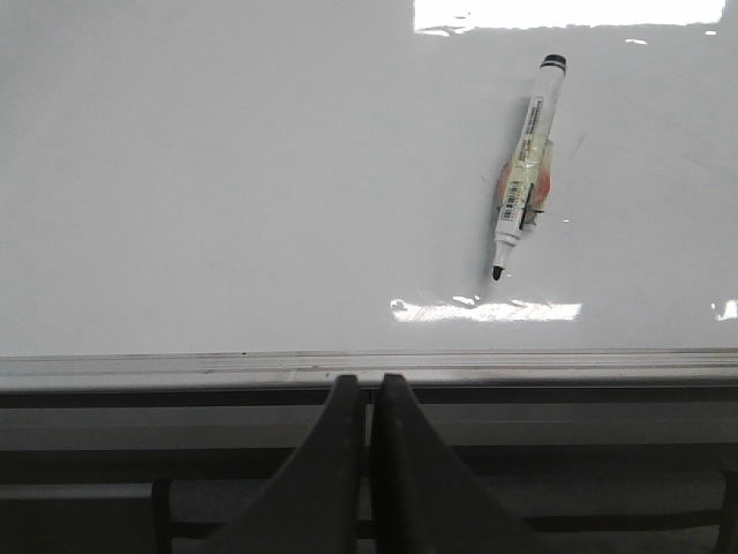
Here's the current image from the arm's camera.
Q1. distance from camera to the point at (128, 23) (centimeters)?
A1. 36.3

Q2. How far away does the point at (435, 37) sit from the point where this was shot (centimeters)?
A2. 36.3

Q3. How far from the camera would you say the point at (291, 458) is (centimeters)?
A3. 8.1

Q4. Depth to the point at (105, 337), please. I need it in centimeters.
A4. 32.5

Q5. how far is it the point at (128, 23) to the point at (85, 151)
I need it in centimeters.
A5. 8.8

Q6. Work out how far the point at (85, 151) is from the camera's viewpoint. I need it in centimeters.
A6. 34.7

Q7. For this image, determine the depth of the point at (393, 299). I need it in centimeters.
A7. 33.2

